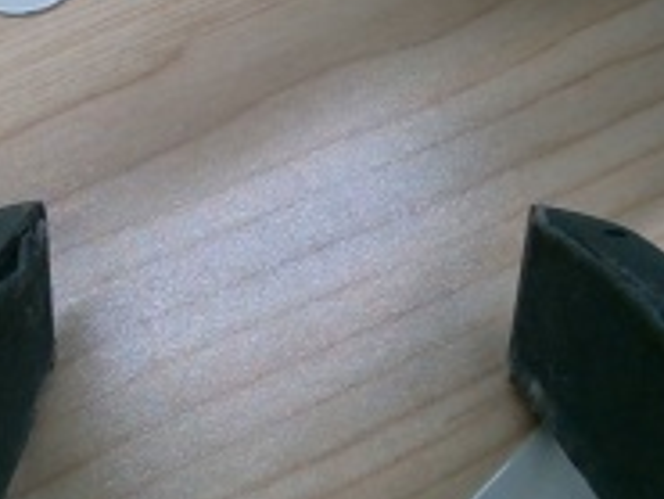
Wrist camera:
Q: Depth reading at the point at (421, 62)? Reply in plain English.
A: 13.5cm from the camera.
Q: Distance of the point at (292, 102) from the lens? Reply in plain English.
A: Around 12.7cm.
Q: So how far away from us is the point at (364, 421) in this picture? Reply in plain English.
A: I'd say 10.5cm.
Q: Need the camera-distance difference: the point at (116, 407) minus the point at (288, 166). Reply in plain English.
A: Close to -2.1cm.
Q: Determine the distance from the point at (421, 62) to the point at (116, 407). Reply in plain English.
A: About 7.6cm apart.
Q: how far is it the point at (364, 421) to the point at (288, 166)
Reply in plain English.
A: 4.1cm or so.
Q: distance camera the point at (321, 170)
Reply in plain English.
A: Around 12.2cm.
